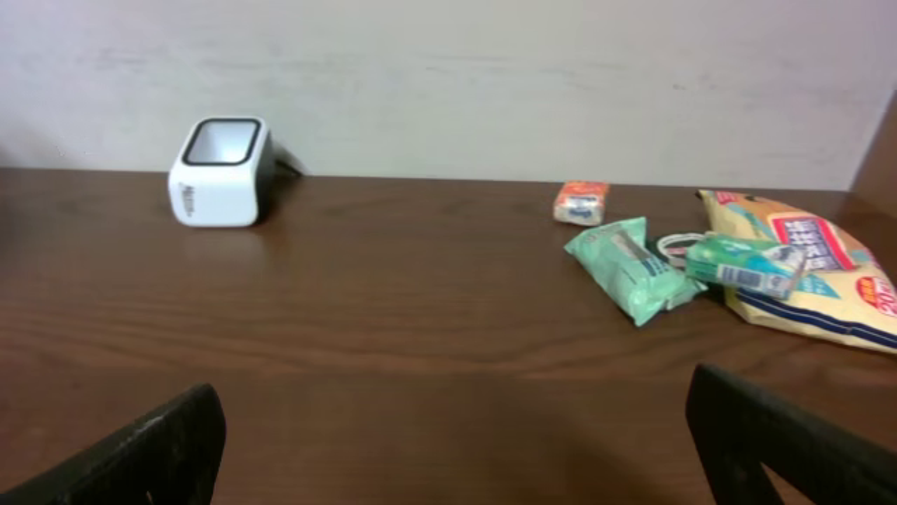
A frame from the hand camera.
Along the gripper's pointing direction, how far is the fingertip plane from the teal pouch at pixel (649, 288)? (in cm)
24.7 cm
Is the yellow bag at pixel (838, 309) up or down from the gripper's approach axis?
Down
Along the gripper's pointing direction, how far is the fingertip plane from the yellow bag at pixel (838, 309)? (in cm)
22.6 cm
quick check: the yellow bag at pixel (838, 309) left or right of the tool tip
Right
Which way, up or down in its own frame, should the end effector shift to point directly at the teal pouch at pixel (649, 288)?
Down
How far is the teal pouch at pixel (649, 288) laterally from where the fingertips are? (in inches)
Right: 6.4 in
